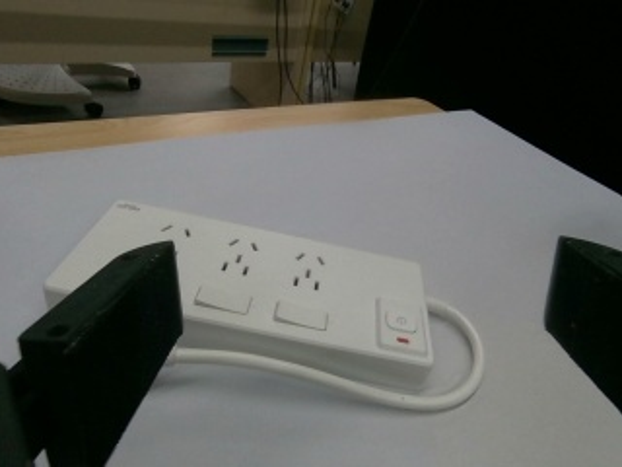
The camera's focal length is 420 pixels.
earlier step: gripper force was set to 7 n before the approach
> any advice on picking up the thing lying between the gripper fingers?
grip it firmly across its narrow sides and keep the cord from snagging.
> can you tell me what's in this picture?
a white power strip with its cord curled around it sits on a pale-covered table, with dark gripper fingers at the sides and a wheeled base on the floor behind.
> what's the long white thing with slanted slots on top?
it's a power strip with several outlets.
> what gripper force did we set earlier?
7 n
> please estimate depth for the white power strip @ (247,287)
In this image, the depth of the white power strip @ (247,287) is roughly 24.6 centimeters.
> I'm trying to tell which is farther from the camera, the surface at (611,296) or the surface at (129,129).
Of the pair the surface at (611,296) and the surface at (129,129), the one farther out is the surface at (129,129).
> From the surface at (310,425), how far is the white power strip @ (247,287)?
Measured in 3D, the distance from the surface at (310,425) to the white power strip @ (247,287) is 8.2 centimeters.
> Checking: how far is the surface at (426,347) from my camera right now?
The estimated depth of the surface at (426,347) from the camera is 23.3 centimeters.
